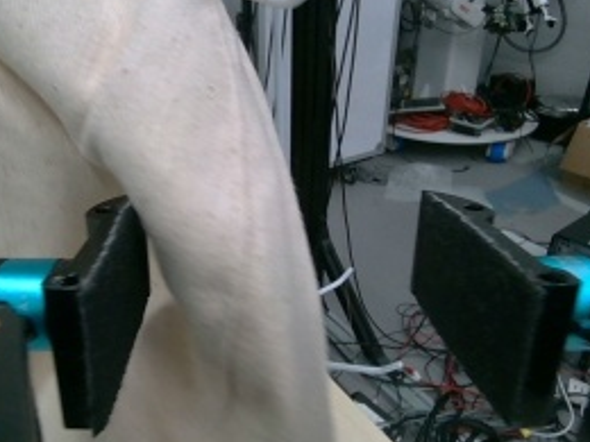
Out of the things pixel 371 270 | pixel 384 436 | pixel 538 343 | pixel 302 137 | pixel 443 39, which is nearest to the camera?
pixel 538 343

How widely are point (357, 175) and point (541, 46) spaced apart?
1.42 m

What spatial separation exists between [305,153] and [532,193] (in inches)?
57.84

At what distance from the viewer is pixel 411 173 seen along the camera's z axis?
8.420 ft

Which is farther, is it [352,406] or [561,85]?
[561,85]

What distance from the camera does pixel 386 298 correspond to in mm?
1721

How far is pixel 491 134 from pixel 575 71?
707 mm

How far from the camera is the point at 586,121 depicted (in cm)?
230.6

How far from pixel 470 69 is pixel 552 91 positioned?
1.873 feet

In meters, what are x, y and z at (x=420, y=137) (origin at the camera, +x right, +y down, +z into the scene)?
(0.638, -0.437, 2.650)

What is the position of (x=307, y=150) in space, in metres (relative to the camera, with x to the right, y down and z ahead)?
(0.028, -0.189, 1.332)

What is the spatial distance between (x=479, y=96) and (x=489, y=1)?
495 mm

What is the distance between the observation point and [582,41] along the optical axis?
111.54 inches

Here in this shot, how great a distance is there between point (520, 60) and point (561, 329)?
135.12 inches

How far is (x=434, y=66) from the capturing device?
2.73 meters

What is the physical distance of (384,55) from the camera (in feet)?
7.77

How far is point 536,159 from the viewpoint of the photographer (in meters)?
2.72

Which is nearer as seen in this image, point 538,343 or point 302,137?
point 538,343

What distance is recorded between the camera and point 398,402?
132.8 centimetres

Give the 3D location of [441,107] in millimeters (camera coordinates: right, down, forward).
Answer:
(761, -604, 2719)

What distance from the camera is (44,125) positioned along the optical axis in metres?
0.14

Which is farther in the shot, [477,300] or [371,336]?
[371,336]

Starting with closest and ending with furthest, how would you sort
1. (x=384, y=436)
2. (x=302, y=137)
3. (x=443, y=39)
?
(x=384, y=436) → (x=302, y=137) → (x=443, y=39)
